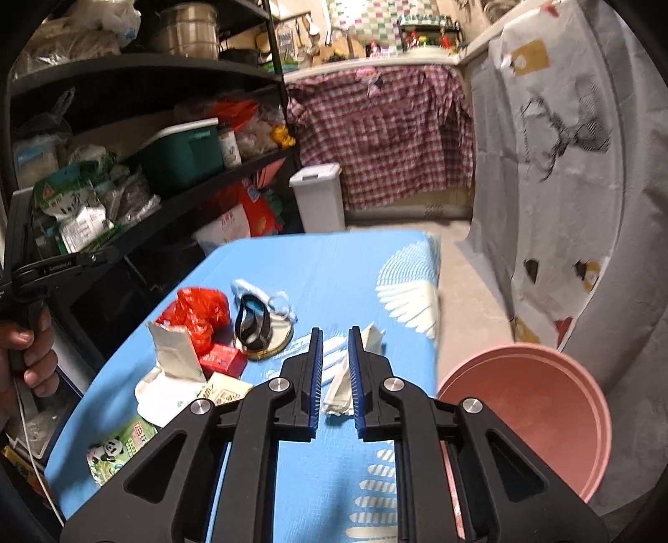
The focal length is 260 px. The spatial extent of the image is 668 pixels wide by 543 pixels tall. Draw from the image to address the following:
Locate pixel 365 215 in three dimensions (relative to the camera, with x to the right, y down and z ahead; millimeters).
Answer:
(168, -305, 1312)

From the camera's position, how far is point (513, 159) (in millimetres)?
459

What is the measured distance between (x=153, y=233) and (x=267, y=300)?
30.6 cm

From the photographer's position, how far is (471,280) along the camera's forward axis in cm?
81.4

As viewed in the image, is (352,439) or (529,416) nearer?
(352,439)

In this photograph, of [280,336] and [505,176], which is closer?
[280,336]

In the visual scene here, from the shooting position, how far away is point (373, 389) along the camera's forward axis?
74 millimetres

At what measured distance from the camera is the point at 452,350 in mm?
601

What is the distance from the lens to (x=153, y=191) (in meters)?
0.516

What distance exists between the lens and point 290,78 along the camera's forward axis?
0.929m

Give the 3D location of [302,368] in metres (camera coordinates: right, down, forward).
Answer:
(-0.011, 0.034, 0.088)

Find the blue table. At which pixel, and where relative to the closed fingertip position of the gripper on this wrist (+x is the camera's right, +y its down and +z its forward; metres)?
(334, 267), offset (0.000, -0.047, 0.291)

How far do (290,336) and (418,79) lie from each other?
44.58 inches

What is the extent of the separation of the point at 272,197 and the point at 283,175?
15.0cm

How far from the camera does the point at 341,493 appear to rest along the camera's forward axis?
145mm

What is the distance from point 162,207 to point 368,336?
1.602ft

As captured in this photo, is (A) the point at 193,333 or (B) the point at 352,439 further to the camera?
(A) the point at 193,333

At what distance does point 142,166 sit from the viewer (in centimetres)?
47.7
